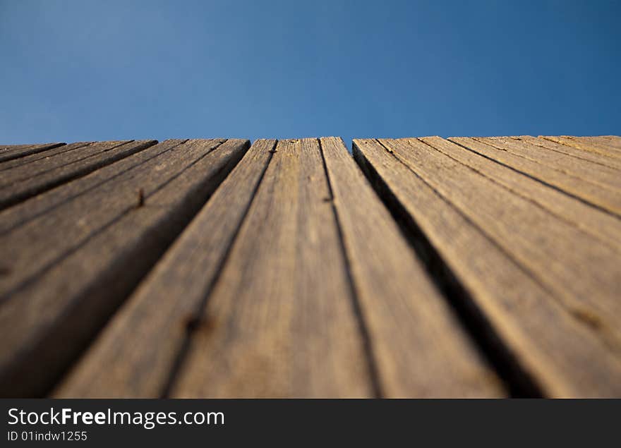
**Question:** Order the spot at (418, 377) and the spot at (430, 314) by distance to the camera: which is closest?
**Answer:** spot at (418, 377)

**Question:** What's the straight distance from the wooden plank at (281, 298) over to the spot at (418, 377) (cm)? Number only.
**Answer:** 7.2

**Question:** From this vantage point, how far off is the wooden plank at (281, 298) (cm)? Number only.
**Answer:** 19.0

